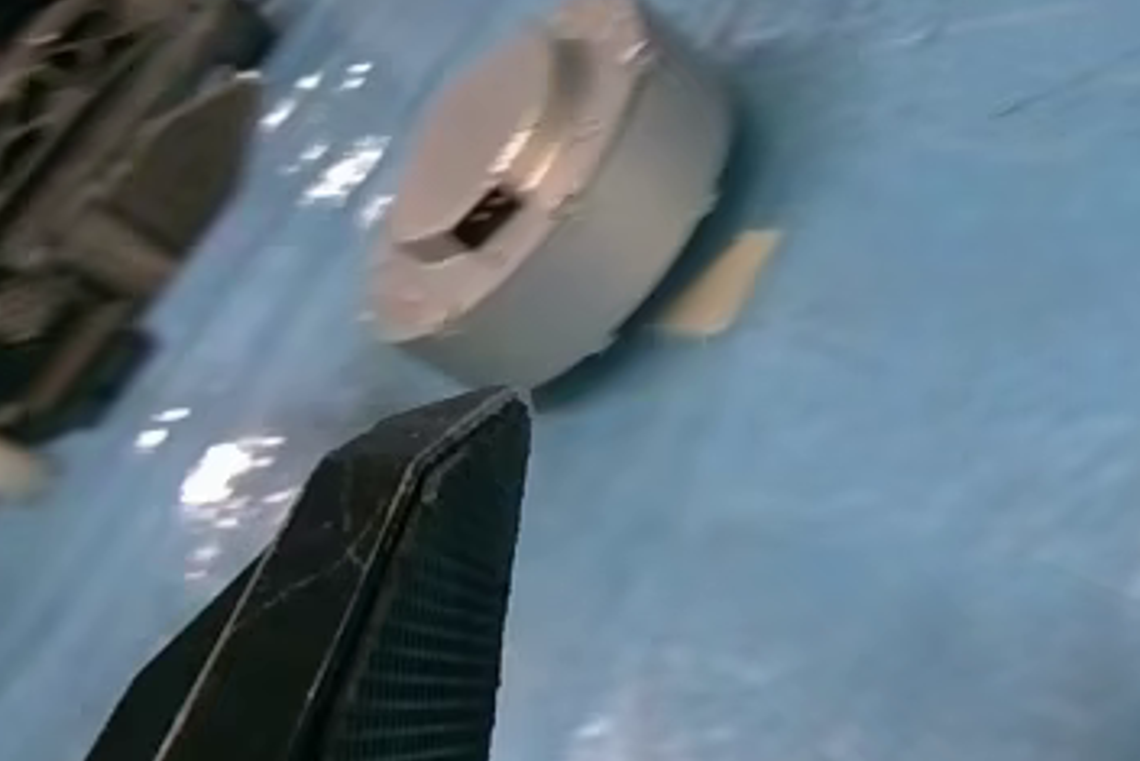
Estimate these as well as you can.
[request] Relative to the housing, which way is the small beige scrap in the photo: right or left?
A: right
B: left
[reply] A
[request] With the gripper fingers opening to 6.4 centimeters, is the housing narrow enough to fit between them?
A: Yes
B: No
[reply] B
